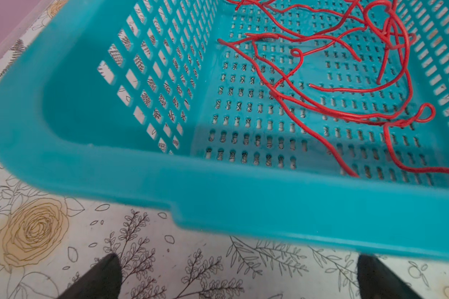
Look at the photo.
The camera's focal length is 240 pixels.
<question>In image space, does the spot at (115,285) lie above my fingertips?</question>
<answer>no</answer>
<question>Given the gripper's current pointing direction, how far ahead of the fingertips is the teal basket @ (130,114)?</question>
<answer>4.8 cm</answer>
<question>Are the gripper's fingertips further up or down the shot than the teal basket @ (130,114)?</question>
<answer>down</answer>
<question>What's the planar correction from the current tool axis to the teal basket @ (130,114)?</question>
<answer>left: 5.3 cm, up: 4.0 cm</answer>
